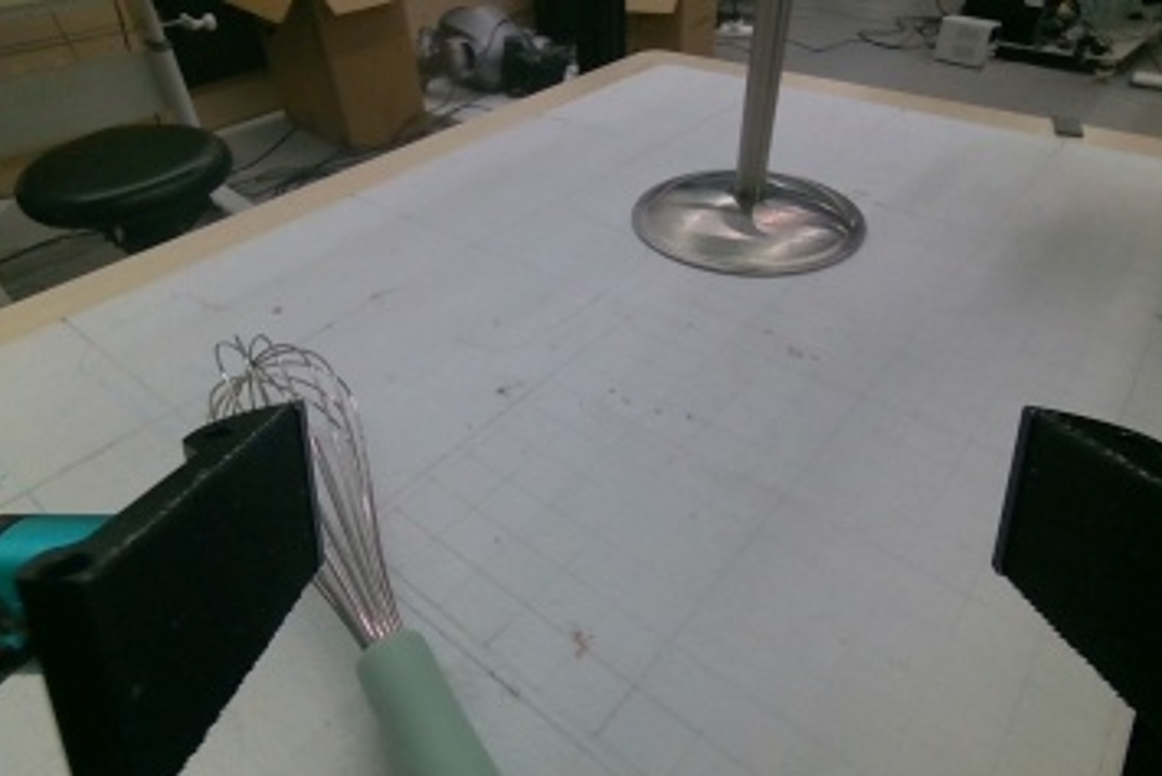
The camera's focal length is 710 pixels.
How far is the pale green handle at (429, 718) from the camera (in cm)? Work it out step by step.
Physical size ≈ 2.1 cm
Edge pixels: (387, 742), (455, 704)
Size in pixels = √((455 − 387)² + (742 − 704)²) = 78 px
Distance from the camera = focal length × physical size / size in pixels = 710 × 2.1 / 78 = 19.1 cm
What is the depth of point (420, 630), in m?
0.243
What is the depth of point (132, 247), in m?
1.141
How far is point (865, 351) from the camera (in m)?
0.357
